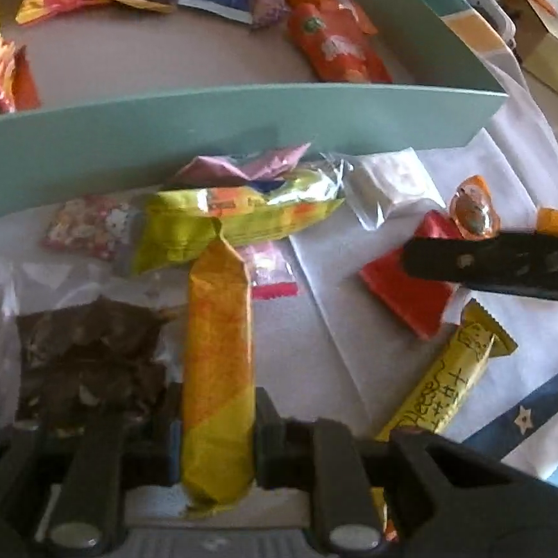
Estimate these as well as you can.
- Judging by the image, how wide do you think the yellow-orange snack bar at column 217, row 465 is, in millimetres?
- 18 mm.
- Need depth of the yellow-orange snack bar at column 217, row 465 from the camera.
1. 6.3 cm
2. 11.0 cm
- 2.
